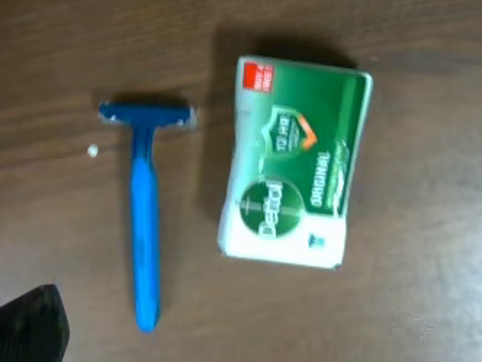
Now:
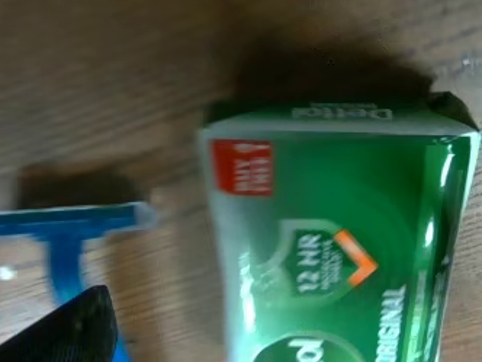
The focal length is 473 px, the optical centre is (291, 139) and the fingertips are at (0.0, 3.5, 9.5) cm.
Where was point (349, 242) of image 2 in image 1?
[304, 123]
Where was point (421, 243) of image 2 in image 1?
[340, 127]
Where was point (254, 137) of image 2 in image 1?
[266, 63]
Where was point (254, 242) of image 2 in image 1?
[257, 117]
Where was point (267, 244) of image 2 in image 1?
[263, 120]
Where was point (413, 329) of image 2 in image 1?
[331, 182]
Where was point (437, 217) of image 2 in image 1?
[349, 113]
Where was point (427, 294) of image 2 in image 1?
[341, 161]
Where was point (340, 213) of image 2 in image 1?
[301, 106]
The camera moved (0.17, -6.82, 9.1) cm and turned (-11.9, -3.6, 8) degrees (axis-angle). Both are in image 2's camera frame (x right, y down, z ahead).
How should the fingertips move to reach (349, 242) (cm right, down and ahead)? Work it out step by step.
In image 1: (304, 123)
Lens distortion: small
With the camera's turn undone = (304, 123) rotated by (11.9, 3.6, -8) degrees = (325, 19)
Shift in y = 19 − 242 = -223 px
Pixels from centre = 19 − 139 = -120 px
Depth = (focal length × move down − pixels from centre × move ahead) ÷ shift = (473 × (-6.82) − (-120) × 9.1) ÷ (-223) = (-3225.86 − (-1092)) ÷ (-223) = -2133.86 ÷ (-223) = 9.6 cm
Right of the camera = (x − centre x) × depth ÷ focal length = (349 − 291) × 9.6 ÷ 473 = 1.2 cm
Down from the camera = (y − centre y) × depth ÷ focal length = (242 − 139) × 9.6 ÷ 473 = 2.1 cm
Offset = (right, down, depth) − fingertips = (1.2, 2.1, 9.6) − (0.0, 3.5, 9.5) = (1.2, -1.4, 0.1) cm
Between the fingers? maybe
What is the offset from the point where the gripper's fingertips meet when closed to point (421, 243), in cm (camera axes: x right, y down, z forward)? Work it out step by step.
In image 1: (340, 127)
Lens distortion: small
With the camera's turn undone = (340, 127) rotated by (11.9, 3.6, -8) degrees = (363, 17)
Shift in y = 17 − 243 = -226 px
Pixels from centre = 17 − 139 = -122 px
Depth = (focal length × move down − pixels from centre × move ahead) ÷ shift = (473 × (-6.82) − (-122) × 9.1) ÷ (-226) = (-3225.86 − (-1110.2)) ÷ (-226) = -2115.66 ÷ (-226) = 9.4 cm
Right of the camera = (x − centre x) × depth ÷ focal length = (421 − 291) × 9.4 ÷ 473 = 2.6 cm
Down from the camera = (y − centre y) × depth ÷ focal length = (243 − 139) × 9.4 ÷ 473 = 2.1 cm
Offset = (right, down, depth) − fingertips = (2.6, 2.1, 9.4) − (0.0, 3.5, 9.5) = (2.6, -1.4, -0.1) cm
Between the fingers? maybe
